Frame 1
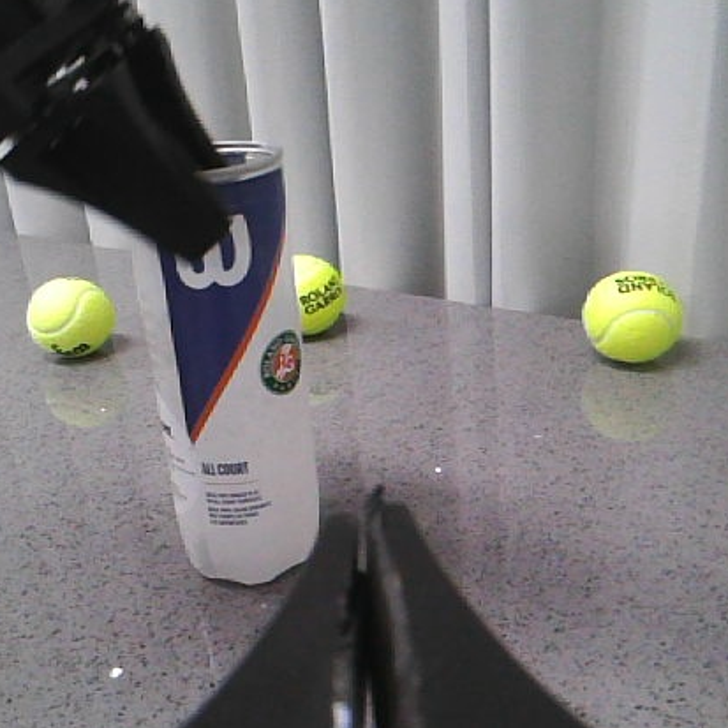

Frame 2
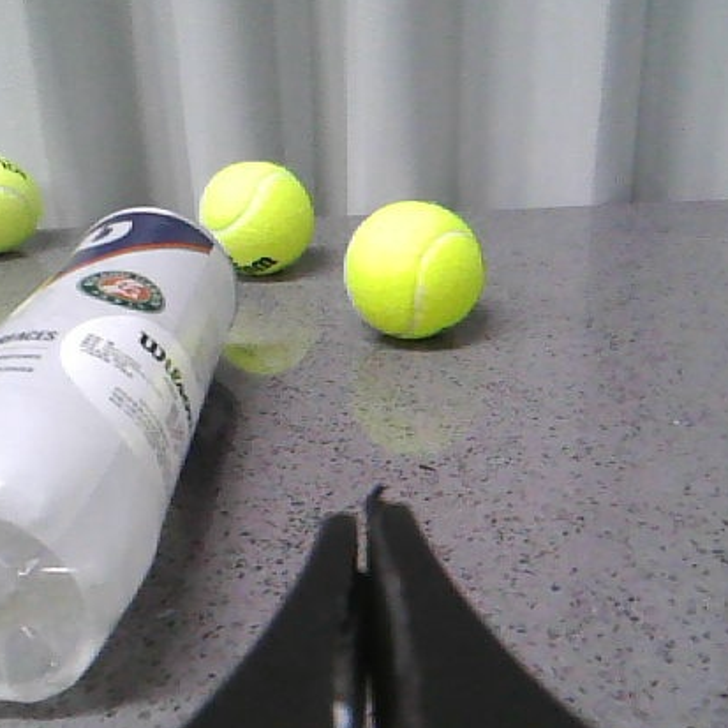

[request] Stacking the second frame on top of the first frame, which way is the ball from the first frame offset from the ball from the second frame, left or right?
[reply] right
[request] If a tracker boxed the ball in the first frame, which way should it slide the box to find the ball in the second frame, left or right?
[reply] left
